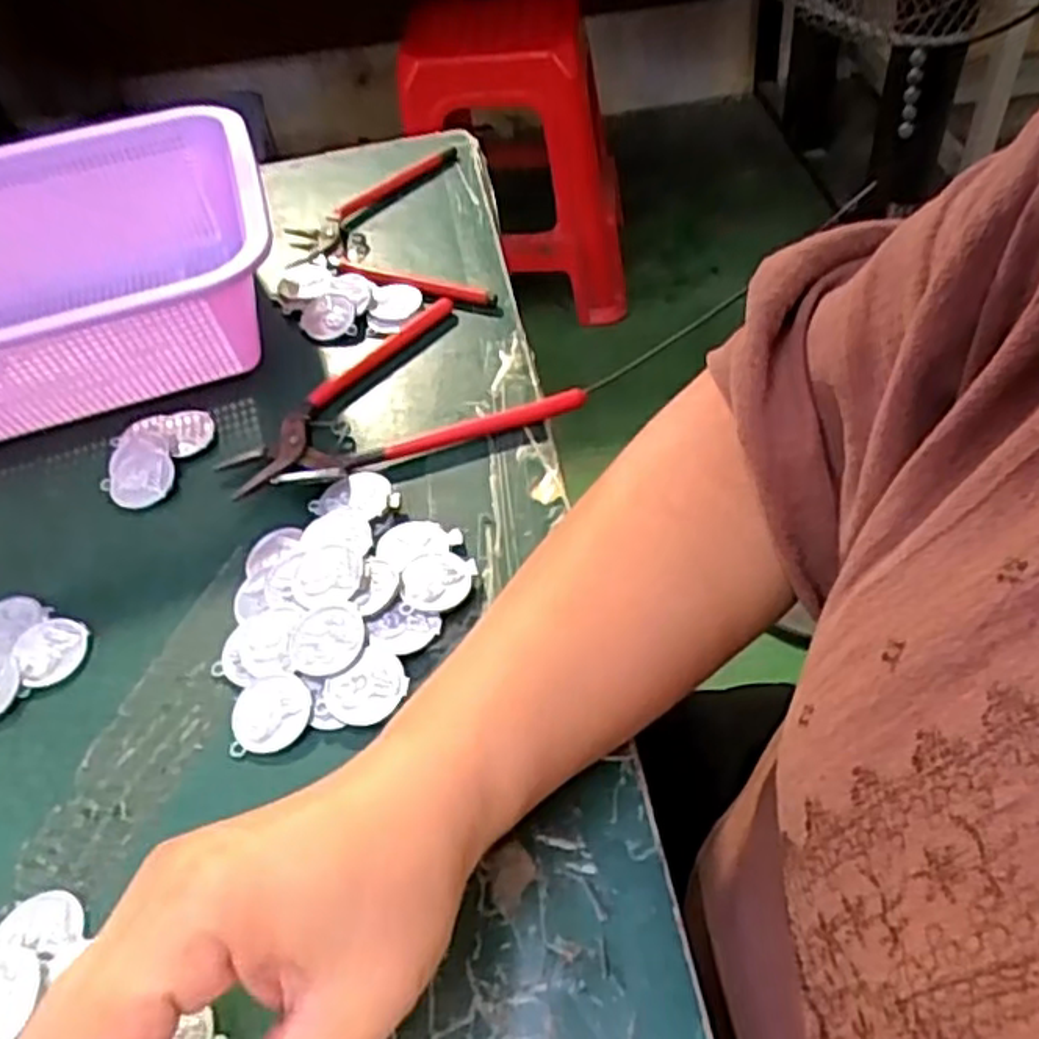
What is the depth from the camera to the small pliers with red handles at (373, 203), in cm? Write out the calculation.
Edges: (284, 228), (496, 304)
True size parallel to the image plane ≈ 13.6 cm
Apparent size = √((496 - 284)² + (304 - 228)²) = 225 px
Focal length ≈ 880 px
Depth = focal length · true size / apparent size = 880 · 13.6 / 225 = 53.2 cm
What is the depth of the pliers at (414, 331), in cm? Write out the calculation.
Edges: (239, 487), (587, 394)
True size parallel to the image plane ≈ 18.0 cm
Apparent size = √((587 - 239)² + (487 - 394)²) = 360 px
Depth = focal length · true size / apparent size = 880 · 18.0 / 360 = 44.0 cm
